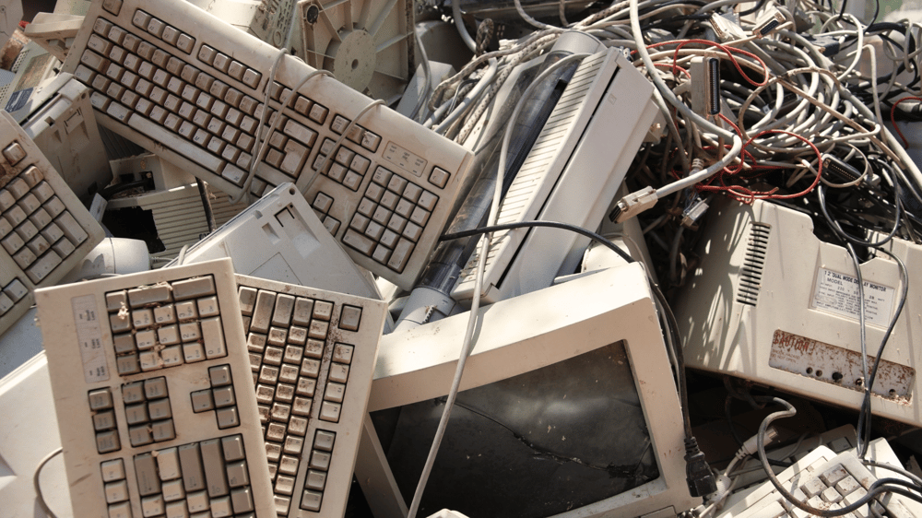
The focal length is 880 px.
Prompt: For this image, determine the depth of the dirty white keyboard seen at (311, 386). Answer in centimetres.
Response: approximately 81.6 centimetres

Prompt: the depth at the white cable seen at (260, 129) in centimetres?
Response: approximately 99.9 centimetres

Prompt: Say how far the power cord seen at (691, 448) is from the spacebar key seen at (175, 143). Answer in centimetres.
Response: approximately 65.8 centimetres

